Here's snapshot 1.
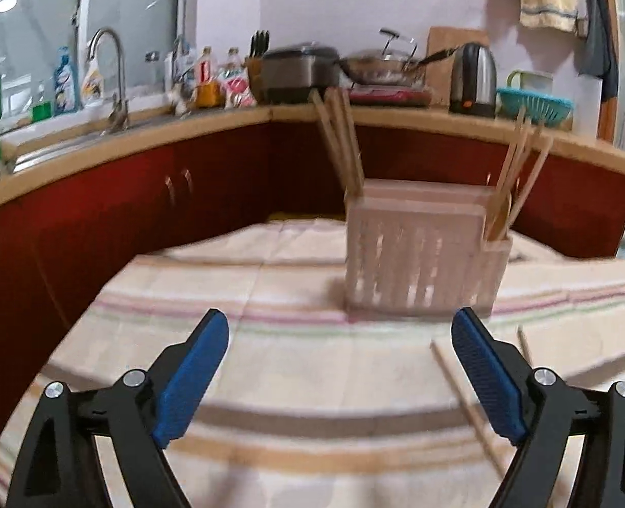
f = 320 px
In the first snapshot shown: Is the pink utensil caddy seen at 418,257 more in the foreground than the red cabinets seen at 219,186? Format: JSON {"estimate": true}
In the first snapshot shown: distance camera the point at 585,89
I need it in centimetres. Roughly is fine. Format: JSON {"estimate_cm": 62}
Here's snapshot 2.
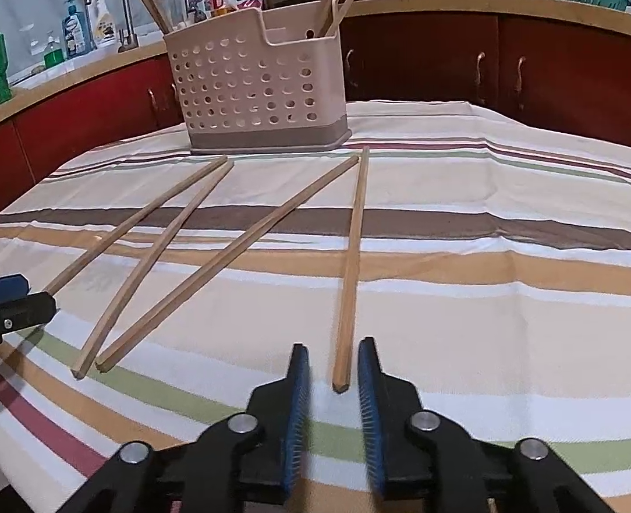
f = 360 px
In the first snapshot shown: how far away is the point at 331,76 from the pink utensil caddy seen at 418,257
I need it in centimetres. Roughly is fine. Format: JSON {"estimate_cm": 99}
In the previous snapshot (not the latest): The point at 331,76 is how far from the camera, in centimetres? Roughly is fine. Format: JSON {"estimate_cm": 104}
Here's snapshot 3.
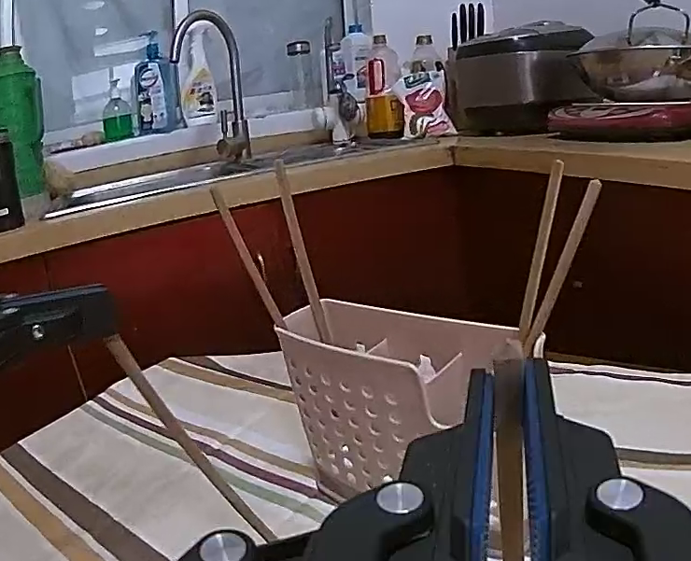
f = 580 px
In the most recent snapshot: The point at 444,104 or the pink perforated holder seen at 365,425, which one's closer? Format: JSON {"estimate": "pink perforated holder seen at 365,425"}
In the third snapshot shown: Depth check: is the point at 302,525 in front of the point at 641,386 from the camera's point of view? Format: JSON {"estimate": true}
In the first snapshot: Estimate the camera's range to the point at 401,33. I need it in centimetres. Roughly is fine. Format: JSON {"estimate_cm": 107}
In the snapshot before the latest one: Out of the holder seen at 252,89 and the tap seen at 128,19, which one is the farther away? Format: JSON {"estimate": "tap"}
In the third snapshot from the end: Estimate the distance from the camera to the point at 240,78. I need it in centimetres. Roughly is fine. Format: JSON {"estimate_cm": 110}
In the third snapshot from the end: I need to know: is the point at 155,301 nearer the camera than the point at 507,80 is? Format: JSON {"estimate": true}
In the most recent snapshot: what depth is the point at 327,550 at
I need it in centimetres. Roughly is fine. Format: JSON {"estimate_cm": 7}
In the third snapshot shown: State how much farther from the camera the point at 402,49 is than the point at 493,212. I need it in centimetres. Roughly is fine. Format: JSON {"estimate_cm": 42}
